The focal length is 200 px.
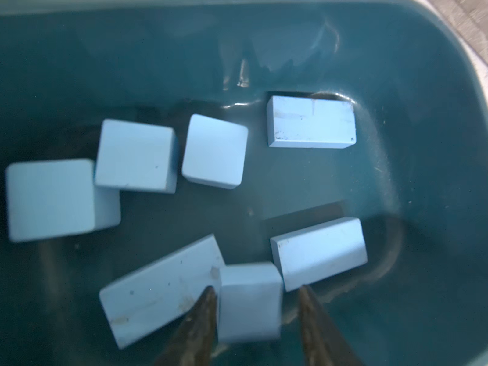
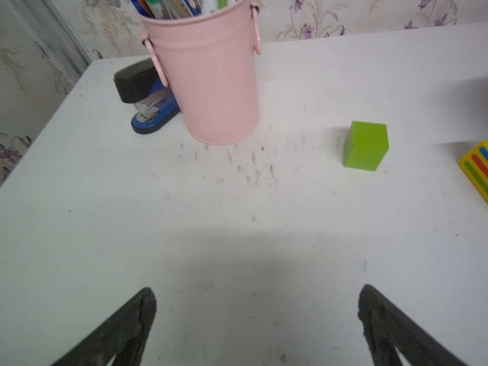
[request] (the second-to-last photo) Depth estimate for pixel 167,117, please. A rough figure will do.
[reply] 132 millimetres
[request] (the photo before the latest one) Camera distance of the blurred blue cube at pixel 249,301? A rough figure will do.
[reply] 97 millimetres
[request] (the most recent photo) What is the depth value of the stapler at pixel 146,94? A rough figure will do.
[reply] 237 millimetres
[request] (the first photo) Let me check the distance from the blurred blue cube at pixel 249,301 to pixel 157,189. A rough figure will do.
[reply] 66 millimetres
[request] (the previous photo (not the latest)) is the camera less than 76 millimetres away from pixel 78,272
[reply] no
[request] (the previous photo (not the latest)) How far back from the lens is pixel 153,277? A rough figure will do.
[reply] 112 millimetres
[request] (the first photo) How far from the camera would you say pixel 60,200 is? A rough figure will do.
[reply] 96 millimetres
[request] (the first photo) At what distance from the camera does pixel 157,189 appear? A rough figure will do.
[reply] 103 millimetres
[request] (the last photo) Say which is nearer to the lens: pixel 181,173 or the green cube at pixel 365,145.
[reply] the green cube at pixel 365,145
